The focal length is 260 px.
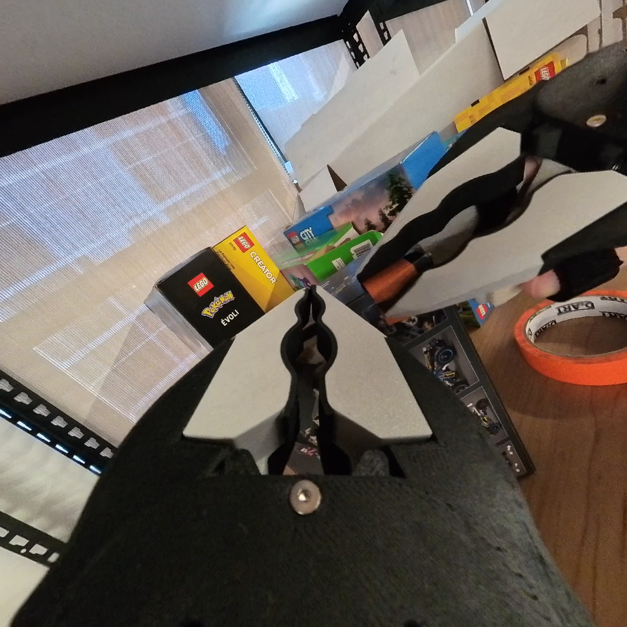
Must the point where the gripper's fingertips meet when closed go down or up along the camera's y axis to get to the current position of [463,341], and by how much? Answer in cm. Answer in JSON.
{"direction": "down", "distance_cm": 3.0}

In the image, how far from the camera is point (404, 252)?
142 mm

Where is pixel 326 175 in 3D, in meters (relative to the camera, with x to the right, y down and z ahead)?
(0.029, -0.305, 0.582)

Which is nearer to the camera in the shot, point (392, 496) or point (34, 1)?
point (392, 496)

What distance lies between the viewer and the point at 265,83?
2.195 ft

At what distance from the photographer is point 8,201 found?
1.324 feet

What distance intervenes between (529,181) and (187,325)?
32.1 cm

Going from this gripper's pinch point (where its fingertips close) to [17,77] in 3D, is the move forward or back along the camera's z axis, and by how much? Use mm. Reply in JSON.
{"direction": "forward", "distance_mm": 216}

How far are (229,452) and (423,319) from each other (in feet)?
0.378

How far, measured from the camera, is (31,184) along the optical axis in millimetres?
421

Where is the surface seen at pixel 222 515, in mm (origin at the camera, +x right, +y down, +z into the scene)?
(-16, 37, 48)

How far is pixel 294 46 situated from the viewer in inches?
27.77

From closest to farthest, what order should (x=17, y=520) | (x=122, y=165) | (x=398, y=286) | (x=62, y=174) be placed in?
(x=398, y=286), (x=17, y=520), (x=62, y=174), (x=122, y=165)

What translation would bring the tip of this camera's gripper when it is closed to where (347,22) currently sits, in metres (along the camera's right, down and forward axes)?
(0.103, -0.871, 0.646)

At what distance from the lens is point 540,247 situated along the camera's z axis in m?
0.103

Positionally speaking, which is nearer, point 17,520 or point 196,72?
point 17,520

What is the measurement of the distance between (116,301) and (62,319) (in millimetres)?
78

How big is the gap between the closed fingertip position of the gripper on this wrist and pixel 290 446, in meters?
0.103

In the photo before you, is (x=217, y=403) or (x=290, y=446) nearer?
(x=217, y=403)

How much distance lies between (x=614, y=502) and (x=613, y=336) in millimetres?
144

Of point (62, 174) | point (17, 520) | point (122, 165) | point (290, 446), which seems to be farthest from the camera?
point (122, 165)

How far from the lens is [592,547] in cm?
15.2

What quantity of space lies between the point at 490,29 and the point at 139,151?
61.4 centimetres

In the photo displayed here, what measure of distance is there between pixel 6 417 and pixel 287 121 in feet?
2.707

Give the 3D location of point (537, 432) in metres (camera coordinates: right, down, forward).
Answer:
(0.179, 0.095, 0.210)

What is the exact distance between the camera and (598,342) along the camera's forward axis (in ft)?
0.774

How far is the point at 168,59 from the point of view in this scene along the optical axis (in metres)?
0.520
